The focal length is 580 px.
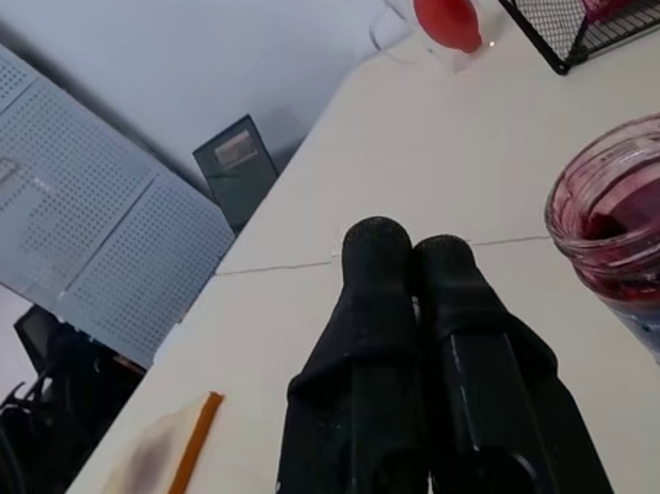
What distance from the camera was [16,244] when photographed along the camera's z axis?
4.599 feet

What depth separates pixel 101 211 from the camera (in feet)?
4.915

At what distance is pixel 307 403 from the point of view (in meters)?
0.069

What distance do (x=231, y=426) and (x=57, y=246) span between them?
46.43 inches

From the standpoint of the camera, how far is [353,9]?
797 mm

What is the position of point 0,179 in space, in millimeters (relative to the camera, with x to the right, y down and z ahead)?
(-797, -164, 1393)

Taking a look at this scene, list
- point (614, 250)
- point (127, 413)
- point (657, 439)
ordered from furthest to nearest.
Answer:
point (127, 413) > point (657, 439) > point (614, 250)

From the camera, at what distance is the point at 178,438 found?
471 millimetres

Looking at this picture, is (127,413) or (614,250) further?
(127,413)

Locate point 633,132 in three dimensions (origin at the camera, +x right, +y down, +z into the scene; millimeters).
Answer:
(93, -35, 170)

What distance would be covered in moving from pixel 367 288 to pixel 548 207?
4.82 inches

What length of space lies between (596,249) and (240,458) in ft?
1.019

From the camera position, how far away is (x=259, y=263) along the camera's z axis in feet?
2.100

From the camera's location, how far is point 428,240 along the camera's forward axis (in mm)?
100

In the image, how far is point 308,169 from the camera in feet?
2.372

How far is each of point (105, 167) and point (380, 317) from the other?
157.1 centimetres

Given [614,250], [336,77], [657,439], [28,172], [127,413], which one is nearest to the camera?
[614,250]

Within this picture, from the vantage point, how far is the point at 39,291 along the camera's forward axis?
4.652 feet

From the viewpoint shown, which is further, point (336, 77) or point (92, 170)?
point (92, 170)

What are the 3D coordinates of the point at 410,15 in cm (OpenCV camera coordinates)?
(7.6, -21.9, 52.8)

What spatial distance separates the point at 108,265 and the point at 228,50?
2.387 ft

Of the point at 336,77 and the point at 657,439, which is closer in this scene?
the point at 657,439

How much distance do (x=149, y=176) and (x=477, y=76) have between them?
1232 mm
